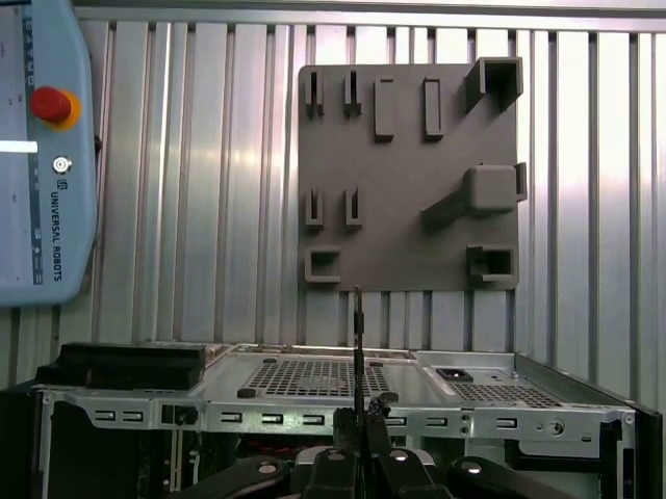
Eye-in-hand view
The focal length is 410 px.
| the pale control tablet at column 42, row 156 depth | 0.363 m |
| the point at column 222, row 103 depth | 0.399 m |
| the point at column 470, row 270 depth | 0.374 m |
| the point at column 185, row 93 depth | 0.400 m |
